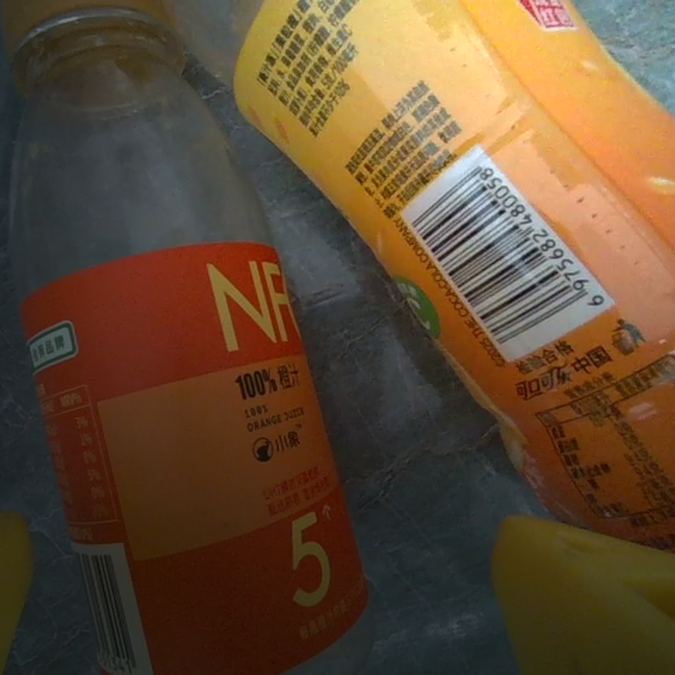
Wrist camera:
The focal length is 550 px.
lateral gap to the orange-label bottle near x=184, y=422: 13 millimeters left
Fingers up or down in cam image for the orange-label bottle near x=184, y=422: up
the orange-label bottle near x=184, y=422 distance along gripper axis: 9 millimeters
